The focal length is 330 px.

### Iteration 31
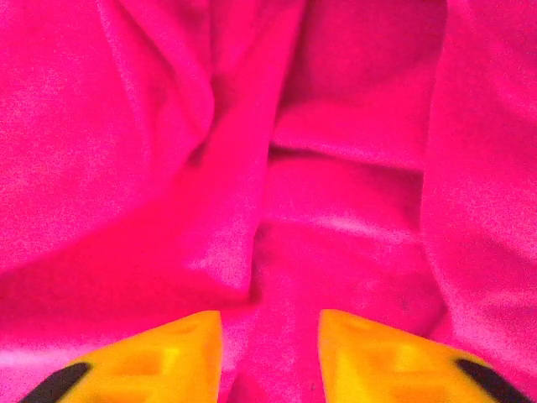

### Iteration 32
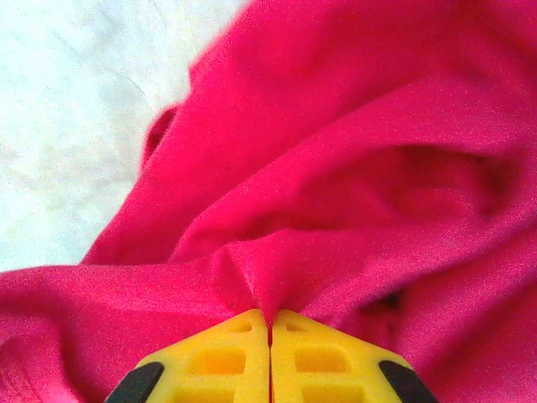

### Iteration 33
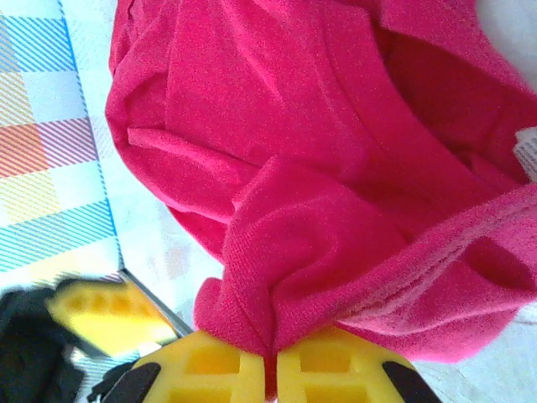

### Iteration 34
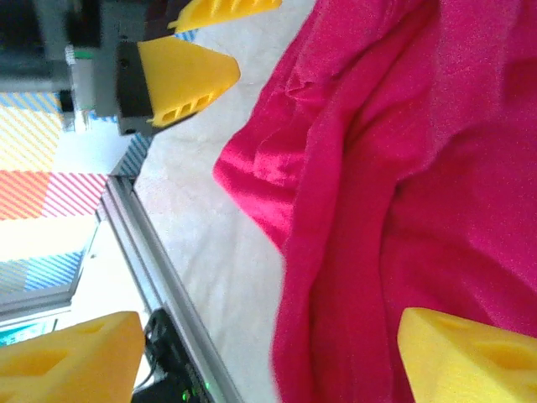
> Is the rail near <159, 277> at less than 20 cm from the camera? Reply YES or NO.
NO.
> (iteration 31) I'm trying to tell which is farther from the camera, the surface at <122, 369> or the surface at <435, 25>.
The surface at <435, 25>.
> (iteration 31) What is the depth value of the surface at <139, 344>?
7.1 cm.
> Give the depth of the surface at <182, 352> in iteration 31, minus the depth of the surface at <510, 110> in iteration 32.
-6.3 cm.
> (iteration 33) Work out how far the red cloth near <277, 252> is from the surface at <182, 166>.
24.1 cm.
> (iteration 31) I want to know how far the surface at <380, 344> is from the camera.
6.9 cm.
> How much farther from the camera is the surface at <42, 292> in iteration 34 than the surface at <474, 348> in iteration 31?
44.4 cm.
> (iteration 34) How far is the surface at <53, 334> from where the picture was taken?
7.6 cm.
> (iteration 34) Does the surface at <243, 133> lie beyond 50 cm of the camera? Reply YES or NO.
NO.
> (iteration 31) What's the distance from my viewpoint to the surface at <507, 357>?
11.8 cm.
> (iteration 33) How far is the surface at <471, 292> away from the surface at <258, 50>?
17.5 cm.
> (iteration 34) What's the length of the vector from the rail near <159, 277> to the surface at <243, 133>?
21.8 cm.
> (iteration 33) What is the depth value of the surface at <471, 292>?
13.0 cm.
